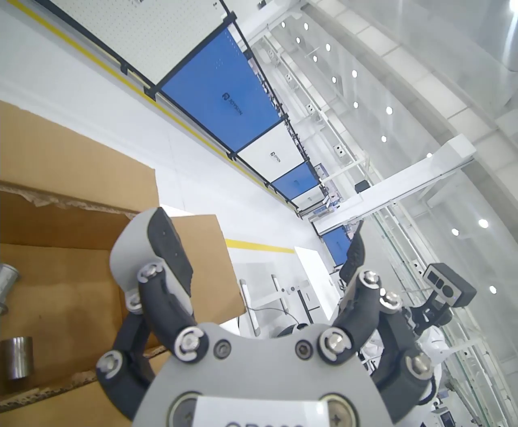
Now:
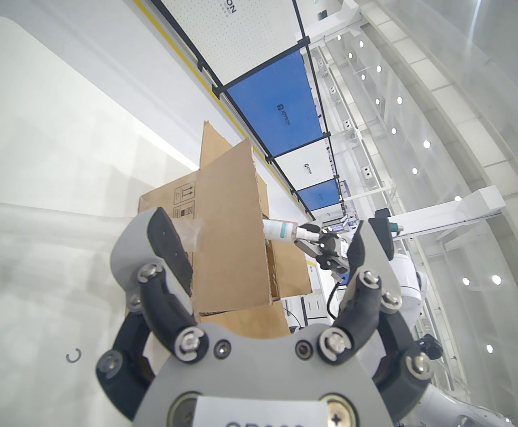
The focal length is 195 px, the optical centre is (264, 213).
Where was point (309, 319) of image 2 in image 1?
[310, 311]
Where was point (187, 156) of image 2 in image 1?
hidden
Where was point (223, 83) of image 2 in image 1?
[155, 82]
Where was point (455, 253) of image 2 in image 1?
[438, 208]
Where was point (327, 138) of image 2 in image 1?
[285, 120]
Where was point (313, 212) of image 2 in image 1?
[294, 200]
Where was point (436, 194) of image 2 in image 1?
[409, 156]
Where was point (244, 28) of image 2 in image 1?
[160, 15]
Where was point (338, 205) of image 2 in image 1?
[317, 188]
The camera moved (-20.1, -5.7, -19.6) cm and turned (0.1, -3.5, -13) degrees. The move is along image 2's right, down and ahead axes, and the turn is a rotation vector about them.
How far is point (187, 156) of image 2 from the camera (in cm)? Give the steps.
Match in image 1: hidden, so can't triangulate
Depth by eye ≈ 152.7 cm
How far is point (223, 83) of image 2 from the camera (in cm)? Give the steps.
Match in image 1: (155, 82)
Lens distortion: too large to triangulate
Depth by eye ≈ 219.7 cm
